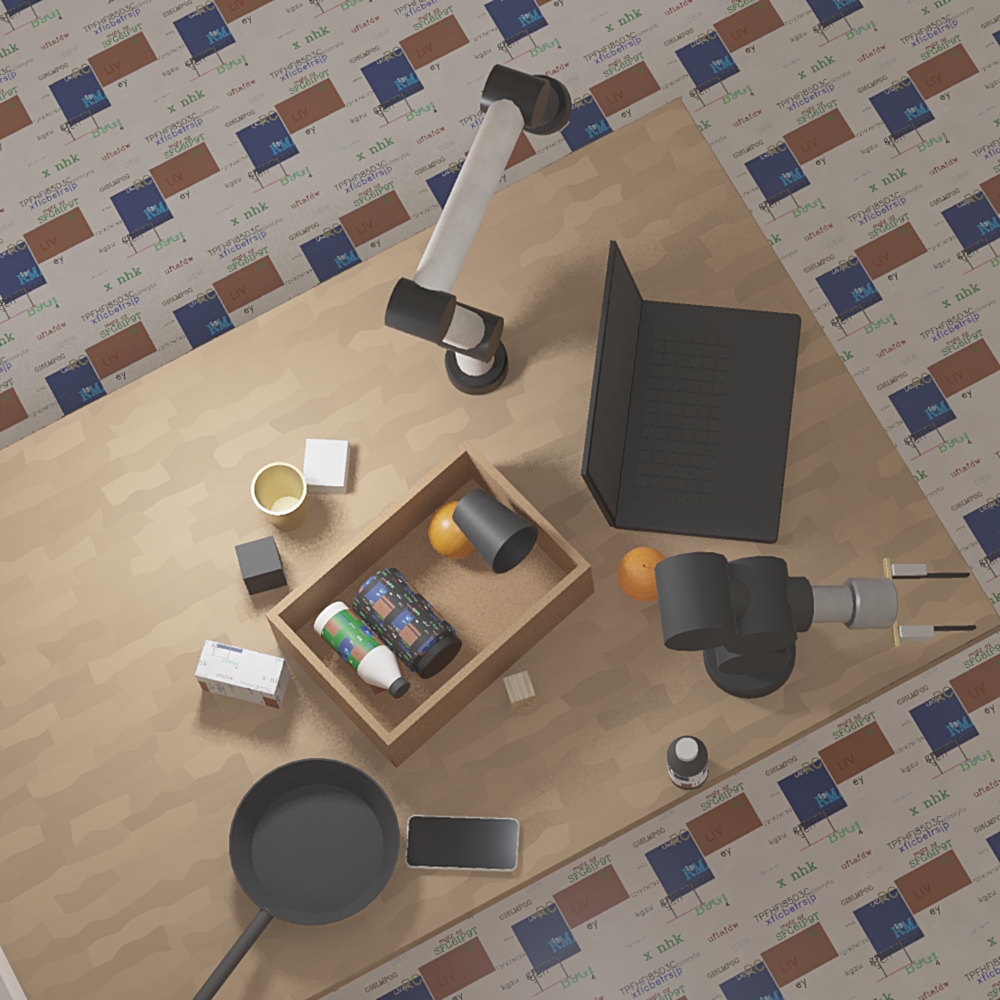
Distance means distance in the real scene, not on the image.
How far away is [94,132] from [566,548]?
1483mm

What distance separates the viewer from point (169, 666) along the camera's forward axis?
5.496m

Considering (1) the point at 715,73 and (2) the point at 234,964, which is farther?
(1) the point at 715,73

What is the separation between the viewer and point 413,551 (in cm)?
552.5

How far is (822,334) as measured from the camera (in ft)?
18.361

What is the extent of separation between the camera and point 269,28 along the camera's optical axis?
21.309ft

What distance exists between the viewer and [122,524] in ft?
18.281

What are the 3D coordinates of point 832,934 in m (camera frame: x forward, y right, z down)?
(5.919, 0.511, 0.668)

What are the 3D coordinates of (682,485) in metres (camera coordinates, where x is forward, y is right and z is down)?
(5.520, 0.262, -0.021)

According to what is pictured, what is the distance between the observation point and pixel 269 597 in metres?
5.520

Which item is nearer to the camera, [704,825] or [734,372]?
[734,372]

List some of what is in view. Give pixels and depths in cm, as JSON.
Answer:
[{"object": "cup", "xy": [281, 495], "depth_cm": 555.8}, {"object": "box", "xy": [326, 466], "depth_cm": 554.2}]

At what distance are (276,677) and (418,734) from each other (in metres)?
0.216

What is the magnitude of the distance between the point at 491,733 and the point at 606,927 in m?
0.637

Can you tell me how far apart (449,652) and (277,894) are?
0.414 m

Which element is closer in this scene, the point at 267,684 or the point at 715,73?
the point at 267,684

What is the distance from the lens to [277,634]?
543.5 centimetres

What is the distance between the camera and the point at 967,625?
17.397 feet
